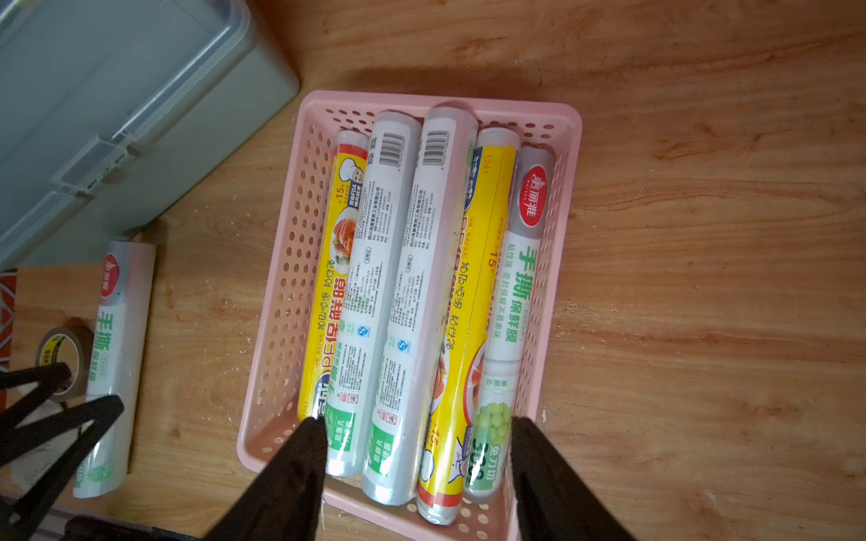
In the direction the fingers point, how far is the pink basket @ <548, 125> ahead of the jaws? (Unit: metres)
approx. 0.216 m

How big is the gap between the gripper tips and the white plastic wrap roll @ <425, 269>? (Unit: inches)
approx. 6.3 in

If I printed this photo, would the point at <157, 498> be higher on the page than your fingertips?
no

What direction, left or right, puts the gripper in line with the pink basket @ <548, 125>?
right

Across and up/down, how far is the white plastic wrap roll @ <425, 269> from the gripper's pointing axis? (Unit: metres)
left 0.001 m / down 0.026 m

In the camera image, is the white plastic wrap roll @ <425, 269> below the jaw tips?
no

